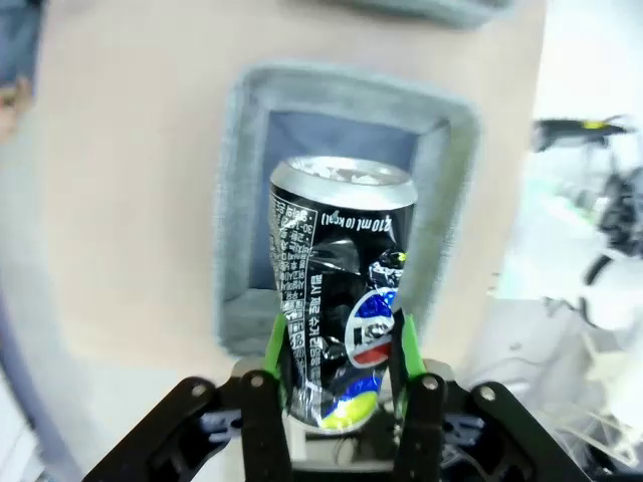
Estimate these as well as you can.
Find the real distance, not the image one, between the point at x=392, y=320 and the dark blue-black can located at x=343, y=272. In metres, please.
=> About 0.031m.
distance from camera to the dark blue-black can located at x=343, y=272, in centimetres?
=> About 11.4cm.
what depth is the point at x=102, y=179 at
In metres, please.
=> About 0.353m.
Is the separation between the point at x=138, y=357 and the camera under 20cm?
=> No.
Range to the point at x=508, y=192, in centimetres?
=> About 41.2cm.
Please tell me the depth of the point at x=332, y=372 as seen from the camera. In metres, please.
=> About 0.131m.
